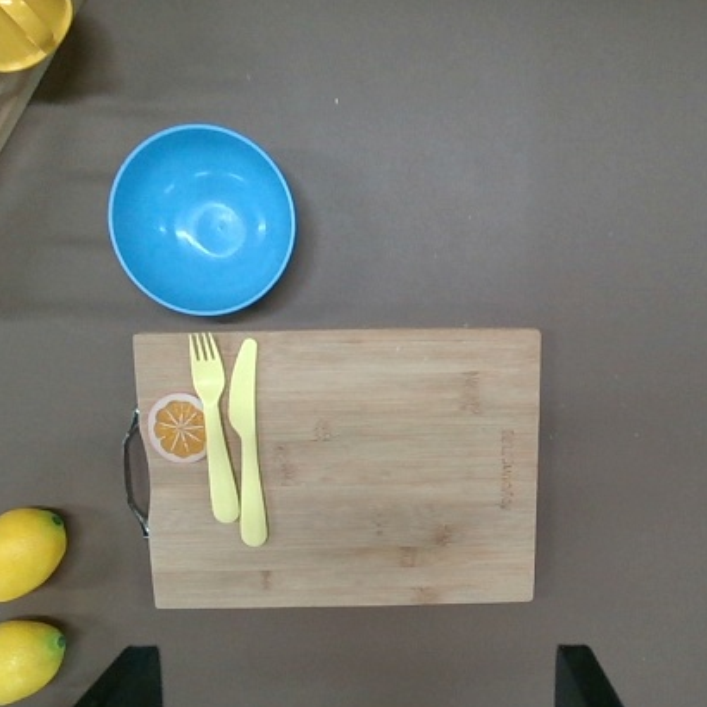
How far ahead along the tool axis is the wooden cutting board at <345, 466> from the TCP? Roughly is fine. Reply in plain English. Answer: Projected onto the approach axis, the distance from the fingertips to the wooden cutting board at <345, 466> comes to 39 centimetres.
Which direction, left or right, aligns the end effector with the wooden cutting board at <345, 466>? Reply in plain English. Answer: To grasp the wooden cutting board at <345, 466>, the jaws have to slide left.
